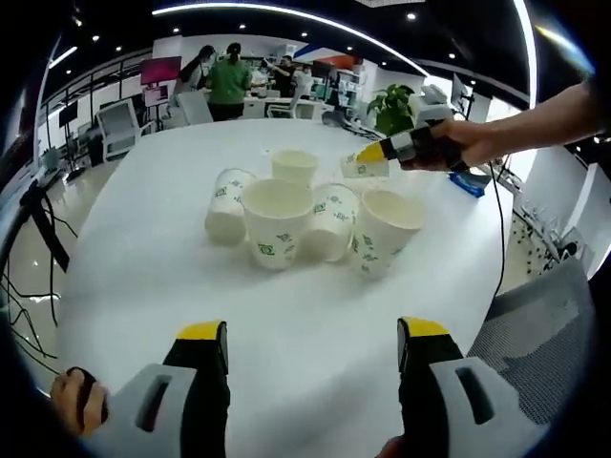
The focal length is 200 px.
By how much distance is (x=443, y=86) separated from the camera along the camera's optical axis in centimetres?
345.8

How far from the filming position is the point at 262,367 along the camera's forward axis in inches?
5.45

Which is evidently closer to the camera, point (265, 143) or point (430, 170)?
point (430, 170)

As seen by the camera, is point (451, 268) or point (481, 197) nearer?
point (451, 268)

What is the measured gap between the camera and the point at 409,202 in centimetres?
21.5

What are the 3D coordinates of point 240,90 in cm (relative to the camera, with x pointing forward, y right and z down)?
(168.5, -76.0, -148.0)

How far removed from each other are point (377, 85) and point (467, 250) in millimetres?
6215

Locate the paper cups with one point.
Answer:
(287, 215)

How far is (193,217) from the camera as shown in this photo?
0.27m

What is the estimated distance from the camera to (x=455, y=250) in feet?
1.00

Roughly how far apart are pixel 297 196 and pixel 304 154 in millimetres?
126

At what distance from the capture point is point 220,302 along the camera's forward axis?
0.18m

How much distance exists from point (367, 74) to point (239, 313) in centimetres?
623.1

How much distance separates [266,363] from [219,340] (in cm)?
8.8

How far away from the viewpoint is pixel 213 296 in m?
0.18

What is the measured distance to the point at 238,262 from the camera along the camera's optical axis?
22.5cm

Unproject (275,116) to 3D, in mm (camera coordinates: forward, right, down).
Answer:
(2458, -494, -1546)

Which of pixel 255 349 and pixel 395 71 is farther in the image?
pixel 395 71
